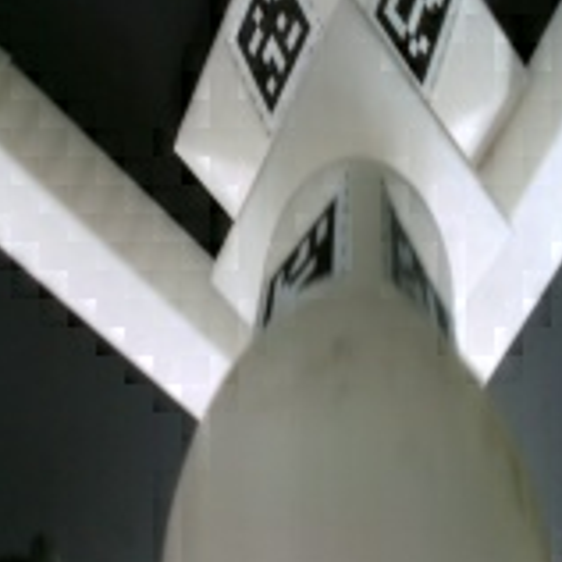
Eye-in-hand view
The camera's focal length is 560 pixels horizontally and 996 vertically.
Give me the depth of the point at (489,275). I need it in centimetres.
Estimated at 18.4 centimeters.
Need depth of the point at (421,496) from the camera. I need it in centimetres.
7.8 centimeters, roughly.
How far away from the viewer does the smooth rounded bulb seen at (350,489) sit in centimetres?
Depth: 7.7 centimeters.
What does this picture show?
A smooth, pale, rounded bulb-like object sits in front of a white angular structure with black-and-white square markers, against a dark background.
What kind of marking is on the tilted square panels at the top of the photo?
They have black-and-white, pixelated square patterns like fiducial markers.
